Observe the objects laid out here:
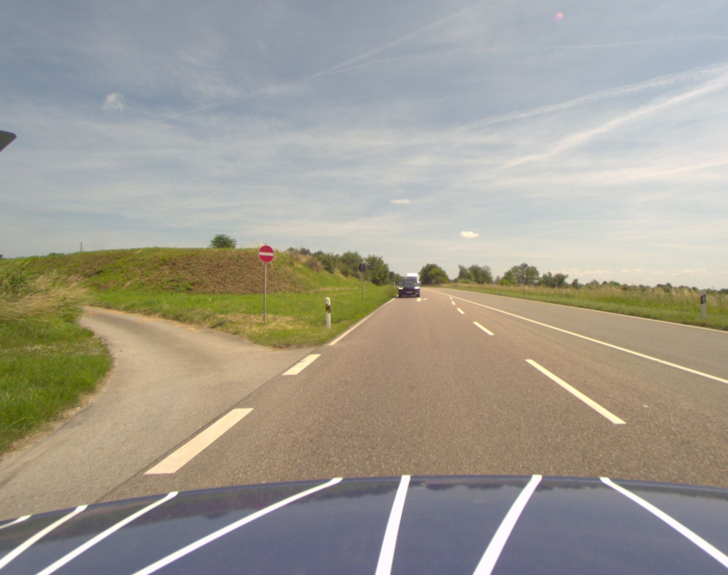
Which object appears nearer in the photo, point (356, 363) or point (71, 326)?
point (356, 363)

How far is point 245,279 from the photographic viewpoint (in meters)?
26.6

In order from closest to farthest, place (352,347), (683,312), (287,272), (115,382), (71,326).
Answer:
(115,382) → (352,347) → (71,326) → (683,312) → (287,272)

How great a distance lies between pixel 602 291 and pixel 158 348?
20.6m

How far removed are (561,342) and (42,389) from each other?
970cm

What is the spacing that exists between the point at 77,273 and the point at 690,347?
3563 cm

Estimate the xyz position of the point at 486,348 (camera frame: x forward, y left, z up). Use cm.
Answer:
(872, -288, -141)

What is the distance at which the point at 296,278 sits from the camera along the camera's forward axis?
1146 inches

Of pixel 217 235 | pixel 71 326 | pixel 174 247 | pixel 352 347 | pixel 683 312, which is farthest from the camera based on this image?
pixel 217 235

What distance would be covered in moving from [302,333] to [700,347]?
33.4 feet

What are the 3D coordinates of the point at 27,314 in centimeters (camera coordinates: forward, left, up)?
(1088, 841, -68)

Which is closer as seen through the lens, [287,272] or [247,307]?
[247,307]

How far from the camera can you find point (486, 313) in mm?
16441

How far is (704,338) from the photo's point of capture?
8.89 metres

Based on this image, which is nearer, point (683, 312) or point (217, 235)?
point (683, 312)

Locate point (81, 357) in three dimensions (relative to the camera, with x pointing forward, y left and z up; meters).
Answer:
(9.40, 6.17, -1.55)

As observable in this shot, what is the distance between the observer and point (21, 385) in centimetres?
590

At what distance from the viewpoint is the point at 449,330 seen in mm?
11710

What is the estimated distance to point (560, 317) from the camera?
1439cm

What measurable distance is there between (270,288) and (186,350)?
16379mm

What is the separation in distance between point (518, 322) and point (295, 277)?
19.3 meters

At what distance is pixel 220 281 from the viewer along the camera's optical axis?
85.0 feet

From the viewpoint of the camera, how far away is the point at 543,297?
2498 centimetres
